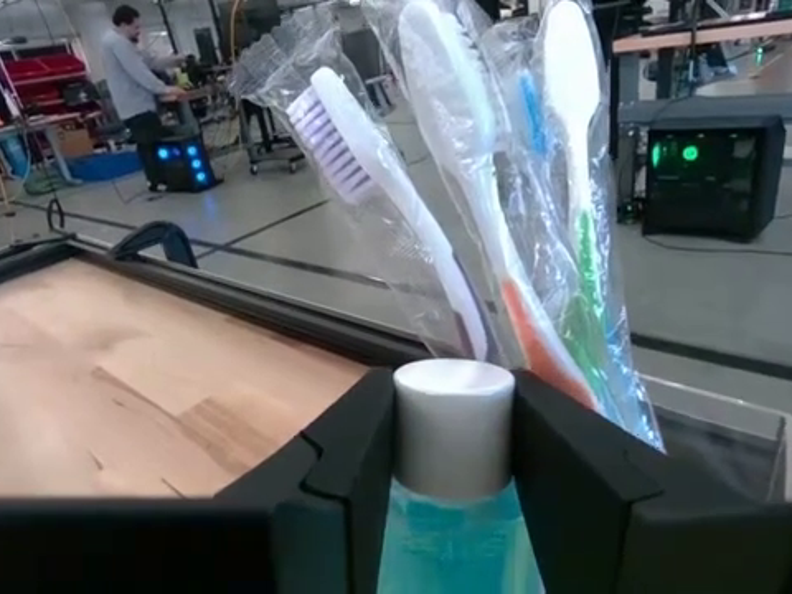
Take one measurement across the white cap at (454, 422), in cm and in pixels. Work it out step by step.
True span: about 2.5 cm
Edges: (454, 360), (454, 499)
Span in pixels = 499 - 360 = 139 px
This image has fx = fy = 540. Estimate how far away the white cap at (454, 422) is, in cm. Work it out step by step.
Depth = focal length * true span / span in pixels = 540 * 2.5 / 139 = 9.7 cm
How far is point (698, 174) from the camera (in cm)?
238.3
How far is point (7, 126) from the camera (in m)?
5.167
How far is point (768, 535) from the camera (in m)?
0.040
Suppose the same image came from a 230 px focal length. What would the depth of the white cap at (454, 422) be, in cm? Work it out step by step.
Depth = focal length * true span / span in pixels = 230 * 2.5 / 139 = 4.1 cm
